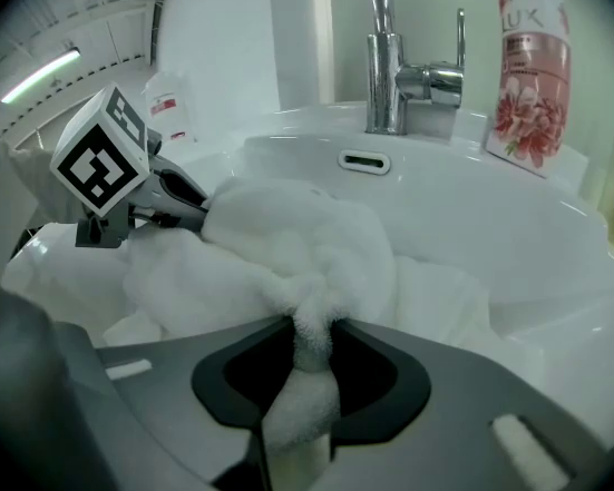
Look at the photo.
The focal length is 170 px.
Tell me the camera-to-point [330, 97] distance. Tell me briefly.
The camera is 13.7 in from point [330, 97].
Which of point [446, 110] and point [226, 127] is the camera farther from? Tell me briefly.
point [226, 127]
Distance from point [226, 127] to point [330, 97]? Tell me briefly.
16.8 in or so.
